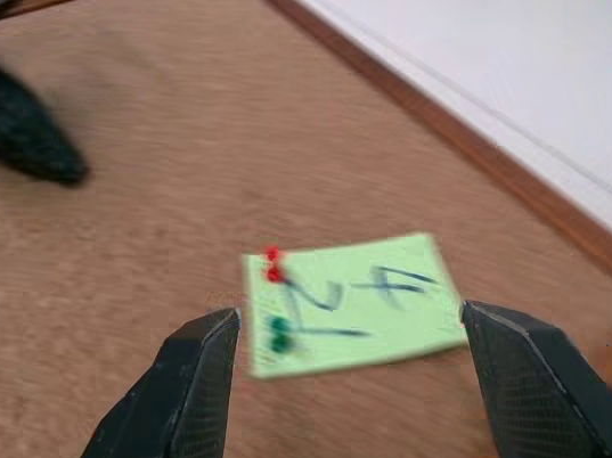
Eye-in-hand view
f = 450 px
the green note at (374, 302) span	81 mm.
